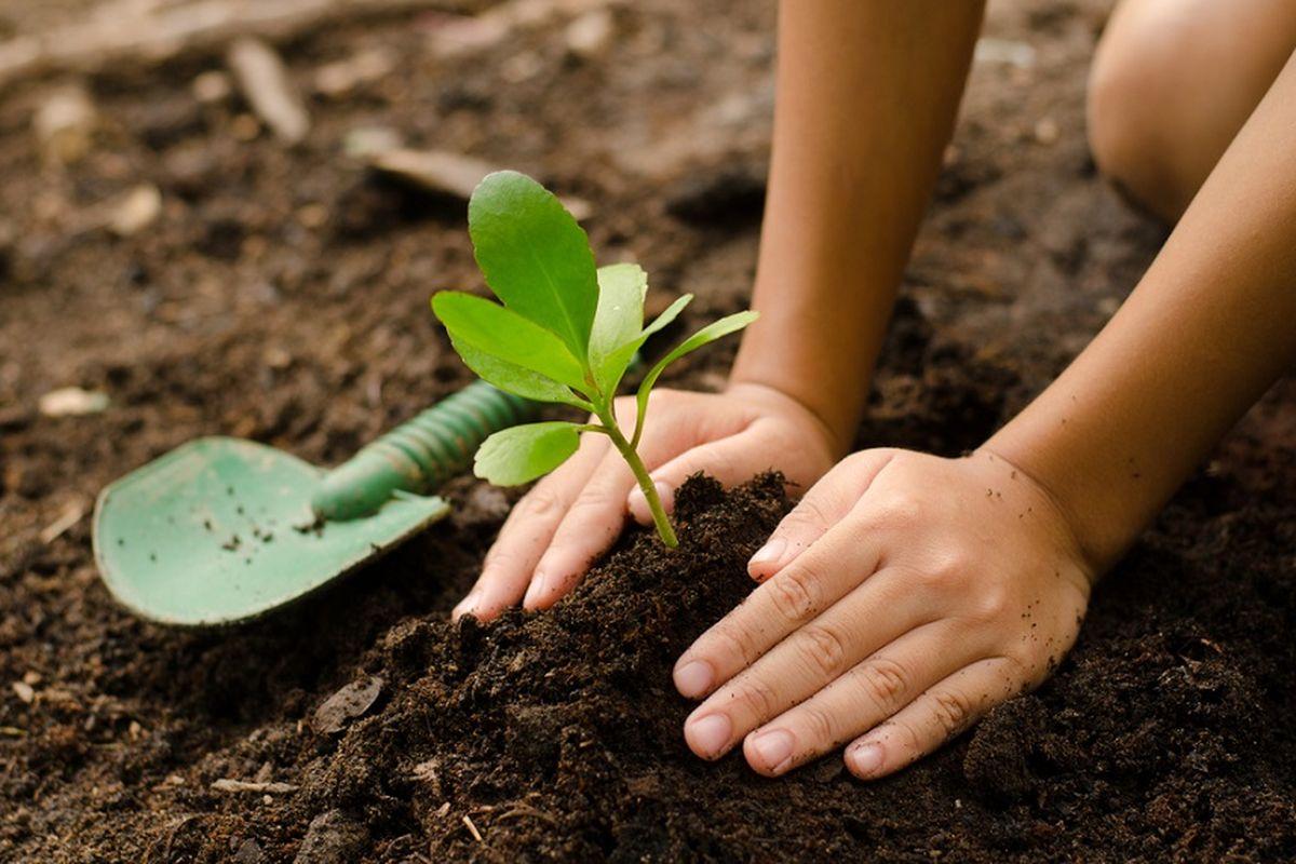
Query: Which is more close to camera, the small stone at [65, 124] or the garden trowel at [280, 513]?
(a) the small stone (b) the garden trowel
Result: b
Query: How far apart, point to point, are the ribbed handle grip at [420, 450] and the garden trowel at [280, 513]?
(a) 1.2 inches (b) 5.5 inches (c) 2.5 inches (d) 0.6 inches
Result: c
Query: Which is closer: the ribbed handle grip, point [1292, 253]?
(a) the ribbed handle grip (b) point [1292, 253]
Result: b
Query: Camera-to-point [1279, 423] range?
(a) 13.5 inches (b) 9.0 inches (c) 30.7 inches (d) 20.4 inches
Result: c
